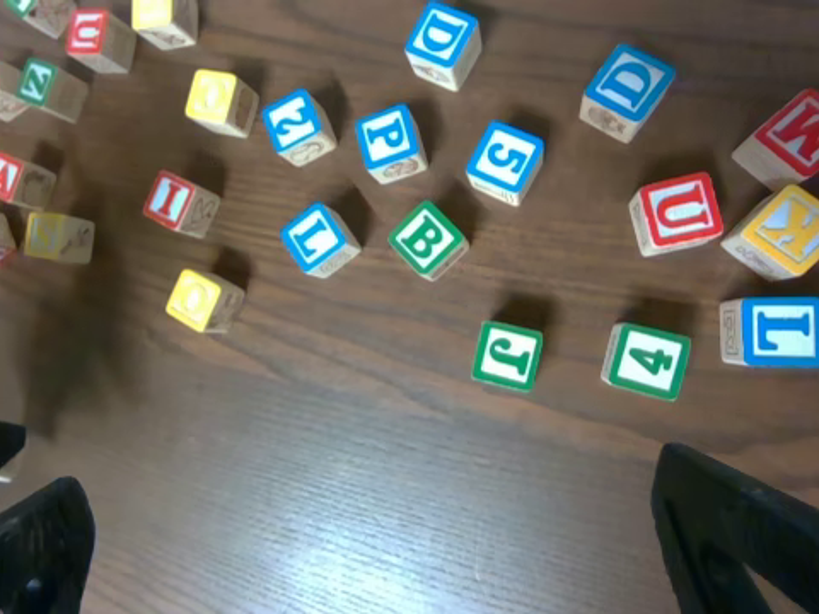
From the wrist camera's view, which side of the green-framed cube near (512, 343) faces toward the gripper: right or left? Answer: left
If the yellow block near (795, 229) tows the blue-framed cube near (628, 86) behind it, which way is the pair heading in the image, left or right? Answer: right
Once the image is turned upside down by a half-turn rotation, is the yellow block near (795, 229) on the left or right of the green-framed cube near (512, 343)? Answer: left
